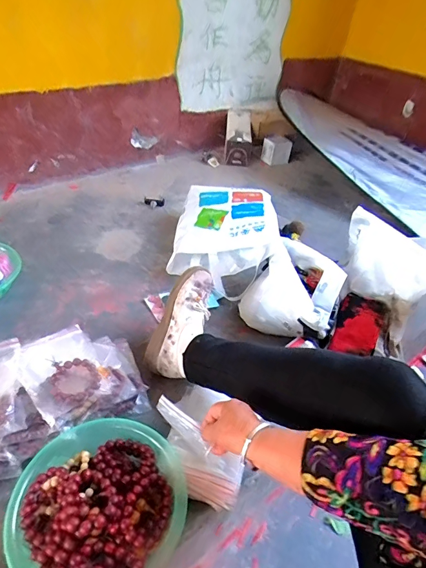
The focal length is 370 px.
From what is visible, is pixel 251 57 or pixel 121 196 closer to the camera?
pixel 121 196

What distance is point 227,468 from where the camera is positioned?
614mm

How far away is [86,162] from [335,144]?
984 mm

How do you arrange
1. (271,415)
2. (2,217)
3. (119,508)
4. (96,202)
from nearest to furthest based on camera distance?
(119,508) < (271,415) < (2,217) < (96,202)

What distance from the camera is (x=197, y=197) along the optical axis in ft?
3.81

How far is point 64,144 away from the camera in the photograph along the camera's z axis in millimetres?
1346

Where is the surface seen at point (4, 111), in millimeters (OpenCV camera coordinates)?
(-664, -549, 1175)

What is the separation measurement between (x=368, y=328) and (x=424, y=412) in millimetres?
430

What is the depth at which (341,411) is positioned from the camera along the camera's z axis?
47.3 centimetres

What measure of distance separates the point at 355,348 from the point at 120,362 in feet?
1.67

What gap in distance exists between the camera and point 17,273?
0.91 meters

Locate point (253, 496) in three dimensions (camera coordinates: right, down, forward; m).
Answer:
(0.084, 0.440, 0.766)

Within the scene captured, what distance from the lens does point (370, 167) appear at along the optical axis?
1.48m

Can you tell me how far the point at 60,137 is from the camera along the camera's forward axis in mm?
1327

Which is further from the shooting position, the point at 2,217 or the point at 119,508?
the point at 2,217

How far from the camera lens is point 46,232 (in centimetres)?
112.8

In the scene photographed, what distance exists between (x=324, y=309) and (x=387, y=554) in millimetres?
513

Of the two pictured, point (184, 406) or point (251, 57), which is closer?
point (184, 406)

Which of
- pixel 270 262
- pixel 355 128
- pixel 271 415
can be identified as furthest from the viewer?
pixel 355 128

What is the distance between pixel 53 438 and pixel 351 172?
133.3 cm

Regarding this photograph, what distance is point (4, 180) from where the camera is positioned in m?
1.25

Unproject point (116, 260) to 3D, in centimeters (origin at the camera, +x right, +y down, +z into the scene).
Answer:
(-27.3, -6.7, 104.7)

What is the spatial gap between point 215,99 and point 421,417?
5.496 feet
